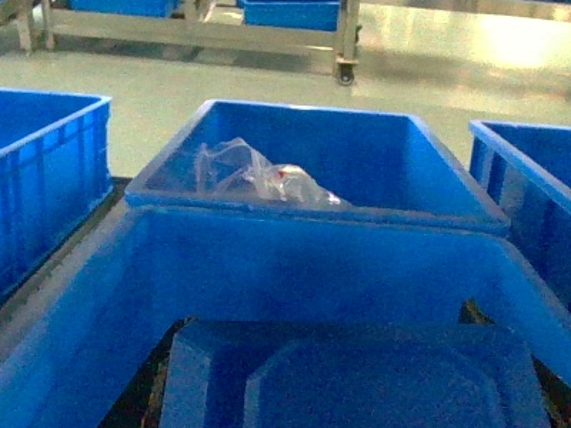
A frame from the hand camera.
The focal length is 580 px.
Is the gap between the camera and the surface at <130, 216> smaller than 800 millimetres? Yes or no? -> yes
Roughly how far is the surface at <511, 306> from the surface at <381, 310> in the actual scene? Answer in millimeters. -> approximately 119 millimetres
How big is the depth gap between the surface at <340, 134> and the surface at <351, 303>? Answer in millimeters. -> approximately 420 millimetres
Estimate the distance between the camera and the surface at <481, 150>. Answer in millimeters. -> approximately 880 millimetres
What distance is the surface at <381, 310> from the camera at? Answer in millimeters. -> approximately 513 millimetres
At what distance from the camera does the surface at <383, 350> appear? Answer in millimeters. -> approximately 70 millimetres
